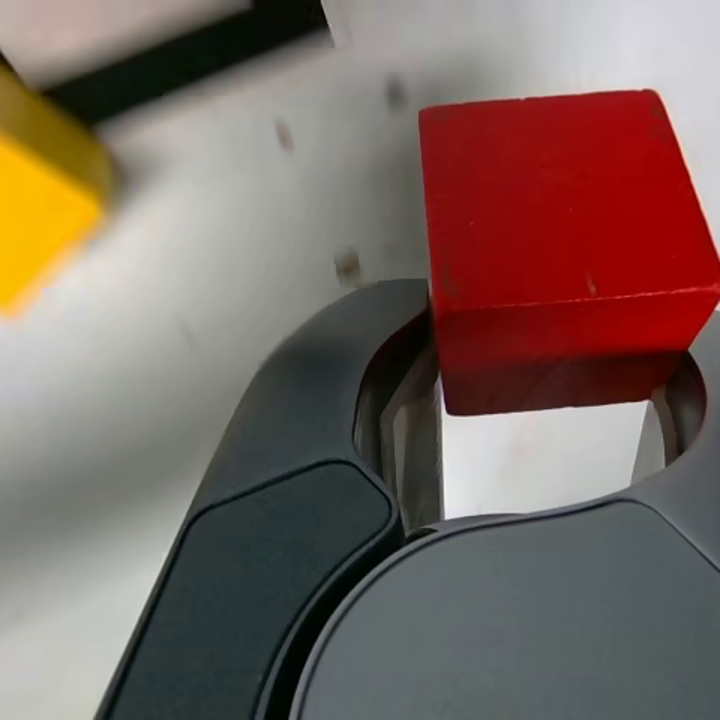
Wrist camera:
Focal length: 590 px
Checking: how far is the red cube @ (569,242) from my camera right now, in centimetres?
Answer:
Around 8.2 cm.
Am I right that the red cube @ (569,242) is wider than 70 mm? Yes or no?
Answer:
no
